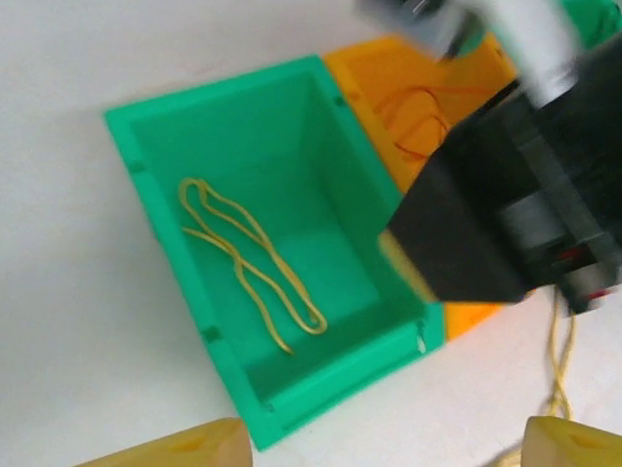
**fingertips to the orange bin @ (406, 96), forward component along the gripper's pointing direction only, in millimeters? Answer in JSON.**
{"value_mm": 296}

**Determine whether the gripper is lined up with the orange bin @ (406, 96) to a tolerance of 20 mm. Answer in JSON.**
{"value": false}

